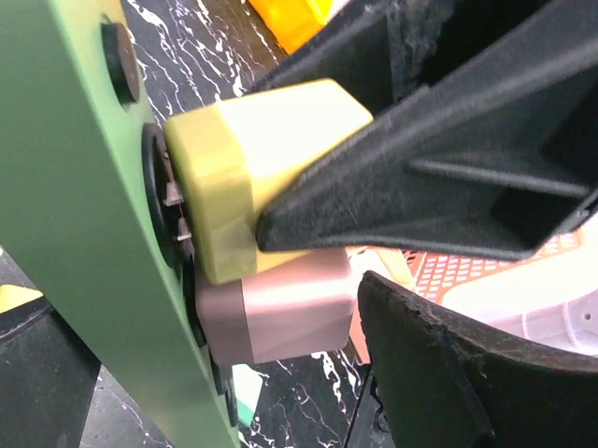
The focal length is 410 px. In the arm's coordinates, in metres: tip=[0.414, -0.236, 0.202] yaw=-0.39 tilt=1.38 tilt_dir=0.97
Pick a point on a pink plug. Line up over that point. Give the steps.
Pink plug: pixel (283, 313)
Going straight down, the gripper lands at: (234, 275)
Gap right in the picture ≈ -0.023 m (measured parallel to the ground, though from here the point appears right of the landing spot)
Gap up in the picture ≈ -0.023 m
Picture right, in the arm's axes = (cos(yaw), sin(yaw)) = (cos(-0.39), sin(-0.39)) = (0.925, -0.380)
Picture up, in the arm's axes = (-sin(yaw), cos(yaw)) = (0.380, 0.925)
Move = gap right * picture right + gap up * picture up = -0.023 * (0.925, -0.380) + (-0.023) * (0.380, 0.925) = (-0.030, -0.013) m
Goal = tip + move = (0.414, -0.236) + (-0.030, -0.013) = (0.384, -0.249) m
Length of the move = sqrt((-0.030)^2 + (-0.013)^2) = 0.033 m
Lined up already (within 0.02 m)? 0.033 >= 0.02, so no
